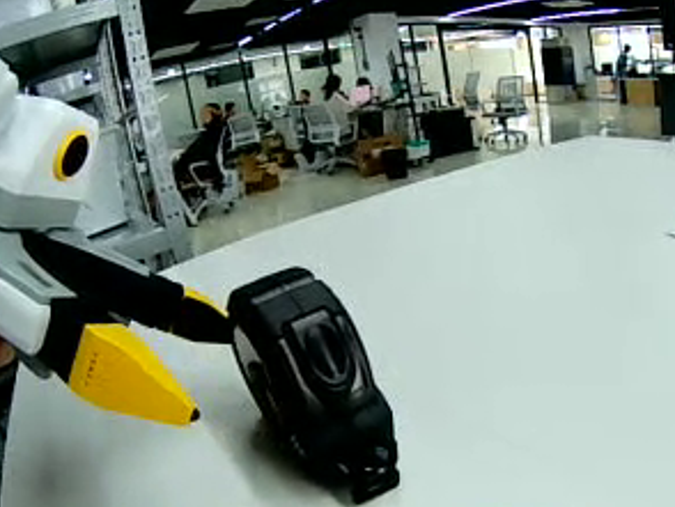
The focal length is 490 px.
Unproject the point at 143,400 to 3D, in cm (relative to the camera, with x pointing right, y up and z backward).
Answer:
(-6.9, -5.0, -15.7)

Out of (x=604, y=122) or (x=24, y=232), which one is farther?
(x=604, y=122)

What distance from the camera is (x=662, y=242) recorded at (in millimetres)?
379

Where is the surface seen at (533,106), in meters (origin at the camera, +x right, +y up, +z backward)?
(2.227, 1.744, -5.122)

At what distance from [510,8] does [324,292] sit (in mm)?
6063

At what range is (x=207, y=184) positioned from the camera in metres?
4.44

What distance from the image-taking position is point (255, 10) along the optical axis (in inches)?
213.31

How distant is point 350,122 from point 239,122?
1.28 m

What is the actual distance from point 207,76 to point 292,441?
5.96 m

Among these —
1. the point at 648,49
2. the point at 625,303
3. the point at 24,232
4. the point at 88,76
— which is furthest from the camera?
the point at 648,49

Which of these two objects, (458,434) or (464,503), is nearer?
(464,503)

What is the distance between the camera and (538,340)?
0.913ft

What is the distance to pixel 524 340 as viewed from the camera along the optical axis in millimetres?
282

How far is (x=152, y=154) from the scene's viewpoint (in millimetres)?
990

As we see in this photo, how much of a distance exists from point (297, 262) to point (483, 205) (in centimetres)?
24.7

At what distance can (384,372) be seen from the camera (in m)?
0.28

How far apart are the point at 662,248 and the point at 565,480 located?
0.29m

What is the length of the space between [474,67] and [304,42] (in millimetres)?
2052

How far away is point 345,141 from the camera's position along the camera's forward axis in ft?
17.90

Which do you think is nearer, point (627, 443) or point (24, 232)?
point (627, 443)

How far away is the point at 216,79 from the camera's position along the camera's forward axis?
18.139ft

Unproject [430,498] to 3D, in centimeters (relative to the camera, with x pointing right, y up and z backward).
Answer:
(3.8, -10.3, -18.2)

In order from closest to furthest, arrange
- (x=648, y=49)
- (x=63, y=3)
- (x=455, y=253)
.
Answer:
(x=455, y=253) < (x=63, y=3) < (x=648, y=49)
